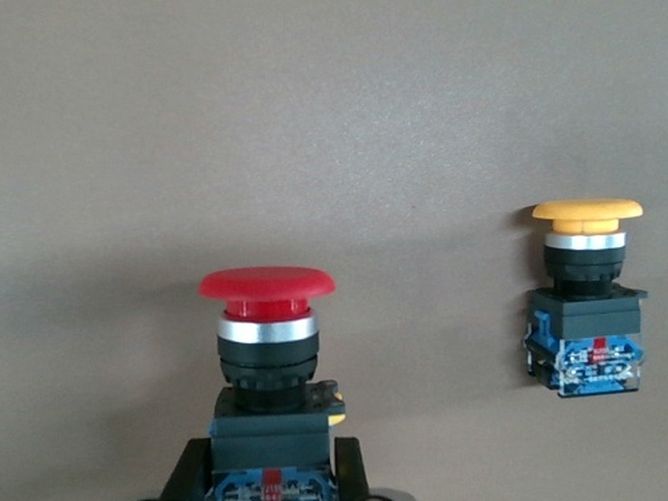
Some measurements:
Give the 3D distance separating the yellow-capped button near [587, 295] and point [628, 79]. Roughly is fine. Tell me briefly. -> It's about 95 millimetres.
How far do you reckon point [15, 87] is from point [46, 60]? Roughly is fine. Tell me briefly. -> They're about 16 millimetres apart.
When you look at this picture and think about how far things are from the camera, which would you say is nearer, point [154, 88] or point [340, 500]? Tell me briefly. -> Should be point [340, 500].
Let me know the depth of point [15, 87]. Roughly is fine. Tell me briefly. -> The camera is 202 millimetres from point [15, 87].
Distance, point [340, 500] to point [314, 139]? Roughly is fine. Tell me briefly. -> Looks like 141 millimetres.
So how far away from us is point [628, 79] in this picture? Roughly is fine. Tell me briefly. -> About 226 millimetres.
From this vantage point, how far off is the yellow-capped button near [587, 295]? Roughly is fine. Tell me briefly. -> 207 millimetres, roughly.
